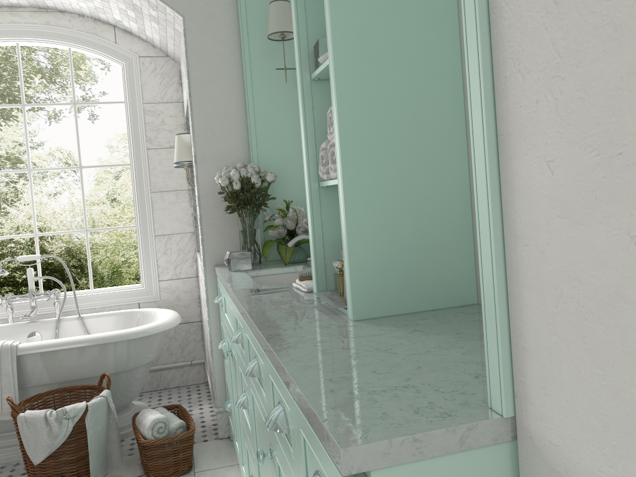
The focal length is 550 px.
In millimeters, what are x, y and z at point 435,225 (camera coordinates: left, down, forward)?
(-382, 34, 1787)

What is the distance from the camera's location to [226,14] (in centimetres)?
358

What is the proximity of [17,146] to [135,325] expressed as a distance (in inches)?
243

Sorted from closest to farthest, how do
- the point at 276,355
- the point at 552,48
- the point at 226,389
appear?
the point at 552,48, the point at 276,355, the point at 226,389

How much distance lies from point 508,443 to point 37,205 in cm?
952

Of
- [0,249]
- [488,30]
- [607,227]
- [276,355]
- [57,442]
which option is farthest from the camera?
[0,249]

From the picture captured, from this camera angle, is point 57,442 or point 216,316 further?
point 216,316

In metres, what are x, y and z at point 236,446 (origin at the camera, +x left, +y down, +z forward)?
(0.46, 1.30, 3.11)

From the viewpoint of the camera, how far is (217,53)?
140 inches

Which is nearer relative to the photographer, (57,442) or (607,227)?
(607,227)

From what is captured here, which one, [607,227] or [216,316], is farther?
[216,316]

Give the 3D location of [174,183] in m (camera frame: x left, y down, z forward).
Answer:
(1.22, -0.27, 4.68)

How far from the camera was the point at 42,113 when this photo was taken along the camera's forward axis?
29.7ft

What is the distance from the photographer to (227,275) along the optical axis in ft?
10.0

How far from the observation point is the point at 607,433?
73cm

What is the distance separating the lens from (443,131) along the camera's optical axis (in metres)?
1.79

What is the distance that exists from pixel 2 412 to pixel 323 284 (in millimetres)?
2424

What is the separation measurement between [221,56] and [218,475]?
2.55 meters

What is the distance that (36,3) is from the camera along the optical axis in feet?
14.1

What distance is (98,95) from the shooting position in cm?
927

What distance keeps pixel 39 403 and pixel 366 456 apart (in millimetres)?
3100

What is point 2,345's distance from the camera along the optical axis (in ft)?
11.0

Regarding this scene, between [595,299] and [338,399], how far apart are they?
0.54 meters
